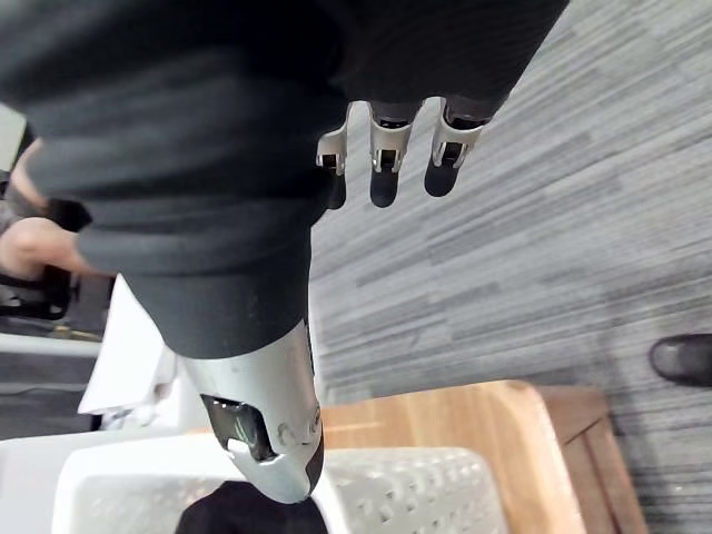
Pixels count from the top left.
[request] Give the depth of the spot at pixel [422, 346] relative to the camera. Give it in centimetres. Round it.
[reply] 76
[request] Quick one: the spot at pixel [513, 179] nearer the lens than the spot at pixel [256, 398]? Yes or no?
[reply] no
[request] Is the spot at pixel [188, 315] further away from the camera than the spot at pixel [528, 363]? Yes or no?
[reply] no
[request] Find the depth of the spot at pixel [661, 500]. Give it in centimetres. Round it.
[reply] 46
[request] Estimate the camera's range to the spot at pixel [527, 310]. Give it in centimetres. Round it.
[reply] 62
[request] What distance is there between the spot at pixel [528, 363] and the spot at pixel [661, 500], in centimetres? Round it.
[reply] 24
